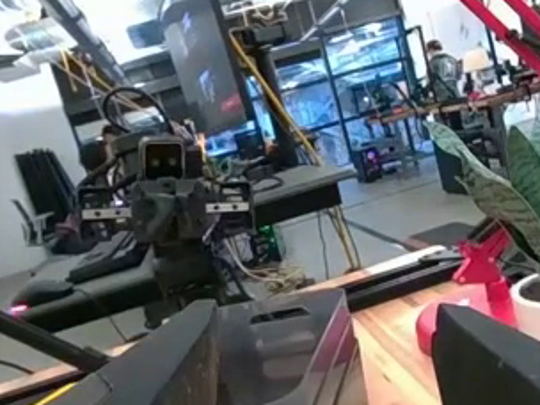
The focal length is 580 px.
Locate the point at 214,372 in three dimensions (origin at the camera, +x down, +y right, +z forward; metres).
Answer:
(0.029, -0.010, 0.099)

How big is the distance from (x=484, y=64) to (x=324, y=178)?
4.35 metres

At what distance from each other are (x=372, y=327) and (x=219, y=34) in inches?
26.76

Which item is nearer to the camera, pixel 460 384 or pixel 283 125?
pixel 460 384

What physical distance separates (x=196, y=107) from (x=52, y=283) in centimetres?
53.6

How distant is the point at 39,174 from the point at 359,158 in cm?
290.6

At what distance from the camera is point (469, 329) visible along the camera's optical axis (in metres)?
0.09

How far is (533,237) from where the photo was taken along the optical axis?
47.2 centimetres

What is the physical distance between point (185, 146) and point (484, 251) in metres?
0.34

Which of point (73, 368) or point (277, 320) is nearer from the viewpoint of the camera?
point (277, 320)

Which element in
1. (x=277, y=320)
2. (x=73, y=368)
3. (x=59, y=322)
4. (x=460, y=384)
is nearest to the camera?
(x=460, y=384)

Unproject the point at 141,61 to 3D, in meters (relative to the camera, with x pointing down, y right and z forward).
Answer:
(-1.167, -1.065, 4.843)

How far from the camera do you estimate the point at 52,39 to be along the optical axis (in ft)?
16.50

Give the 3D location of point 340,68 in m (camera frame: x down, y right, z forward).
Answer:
(-1.227, 0.647, 5.334)

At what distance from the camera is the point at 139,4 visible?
4.87m

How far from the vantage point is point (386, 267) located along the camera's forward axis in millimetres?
906

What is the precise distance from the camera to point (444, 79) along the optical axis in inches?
202.58

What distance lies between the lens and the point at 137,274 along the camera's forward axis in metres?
1.15

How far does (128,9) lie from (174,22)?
3.69 m

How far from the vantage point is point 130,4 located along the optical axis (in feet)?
15.88

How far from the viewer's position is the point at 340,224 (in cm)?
148.1

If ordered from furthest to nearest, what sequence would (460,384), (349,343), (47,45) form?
1. (47,45)
2. (349,343)
3. (460,384)
